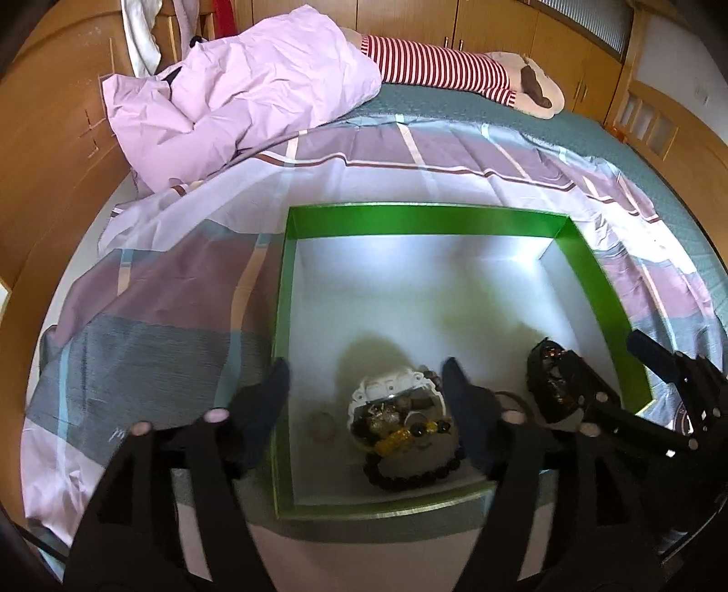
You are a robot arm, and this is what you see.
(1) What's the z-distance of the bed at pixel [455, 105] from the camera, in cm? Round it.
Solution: 61
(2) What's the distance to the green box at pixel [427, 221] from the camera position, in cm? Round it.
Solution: 22
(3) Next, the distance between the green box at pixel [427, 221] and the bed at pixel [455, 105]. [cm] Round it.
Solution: 61
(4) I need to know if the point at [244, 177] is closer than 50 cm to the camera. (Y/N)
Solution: Y
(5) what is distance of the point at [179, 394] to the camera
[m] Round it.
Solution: 0.18
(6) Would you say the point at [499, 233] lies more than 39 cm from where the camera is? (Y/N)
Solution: N
